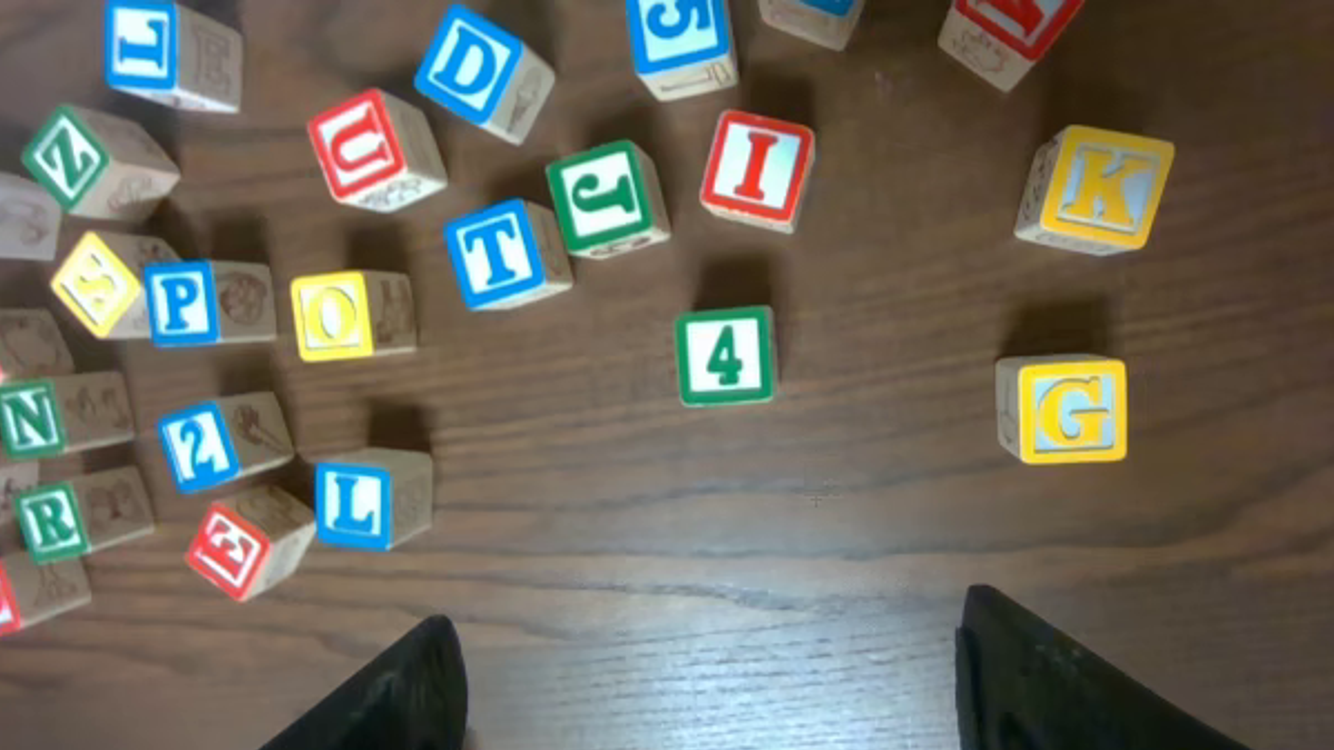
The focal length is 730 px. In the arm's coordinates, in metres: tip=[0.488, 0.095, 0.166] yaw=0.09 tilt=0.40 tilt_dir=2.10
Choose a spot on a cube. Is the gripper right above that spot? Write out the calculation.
Cube: at (486, 79)
Spot straight below the gripper: (777, 463)
Gap right in the picture ≈ -0.093 m
Gap up in the picture ≈ 0.130 m
Picture right, in the arm's axes = (cos(yaw), sin(yaw)) = (cos(0.09), sin(0.09)) = (0.996, 0.090)
Picture up, in the arm's axes = (-sin(yaw), cos(yaw)) = (-0.090, 0.996)
Move = gap right × picture right + gap up × picture up = -0.093 × (0.996, 0.090) + 0.130 × (-0.090, 0.996) = (-0.104, 0.121) m
New position = tip + move = (0.488, 0.095) + (-0.104, 0.121) = (0.384, 0.216) m
Distance to move = √((-0.104)² + 0.121²) = 0.160 m
Lined up (within 0.02 m)? 0.160 ≥ 0.02, so no
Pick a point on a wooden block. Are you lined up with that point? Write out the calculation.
Wooden block: at (259, 524)
Spot straight below the gripper: (777, 463)
Gap right in the picture ≈ -0.194 m
Gap up in the picture ≈ -0.026 m
Picture right, in the arm's axes = (cos(yaw), sin(yaw)) = (cos(0.09), sin(0.09)) = (0.996, 0.090)
Picture up, in the arm's axes = (-sin(yaw), cos(yaw)) = (-0.090, 0.996)
Move = gap right × picture right + gap up × picture up = -0.194 × (0.996, 0.090) + (-0.026) × (-0.090, 0.996) = (-0.191, -0.043) m
New position = tip + move = (0.488, 0.095) + (-0.191, -0.043) = (0.297, 0.052) m
Distance to move = √((-0.191)² + (-0.043)²) = 0.196 m
Lined up (within 0.02 m)? 0.196 ≥ 0.02, so no
